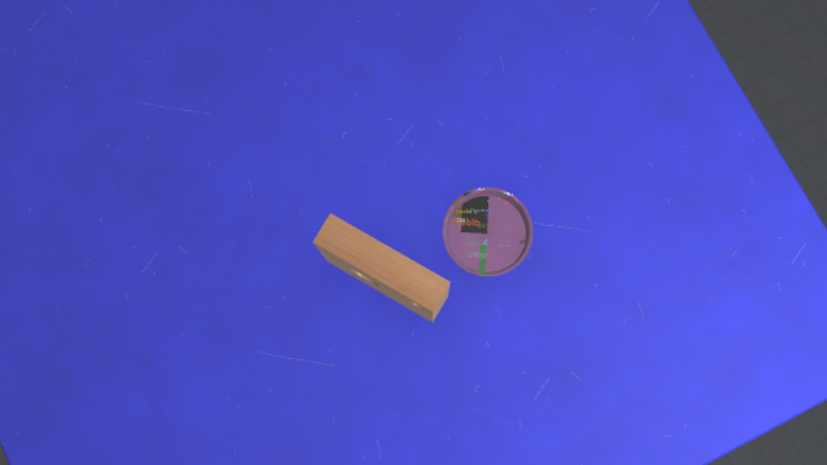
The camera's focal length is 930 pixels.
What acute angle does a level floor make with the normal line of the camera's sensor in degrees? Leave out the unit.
80
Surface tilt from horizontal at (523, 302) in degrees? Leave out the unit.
0
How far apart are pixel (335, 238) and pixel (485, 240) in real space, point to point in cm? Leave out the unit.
14.3
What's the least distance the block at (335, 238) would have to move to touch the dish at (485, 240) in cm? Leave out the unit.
2.3
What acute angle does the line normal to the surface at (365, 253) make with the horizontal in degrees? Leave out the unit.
90
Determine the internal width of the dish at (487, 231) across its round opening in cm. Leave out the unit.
6.8
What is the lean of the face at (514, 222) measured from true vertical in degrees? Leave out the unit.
89
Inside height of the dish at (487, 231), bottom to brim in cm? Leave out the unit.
1.1
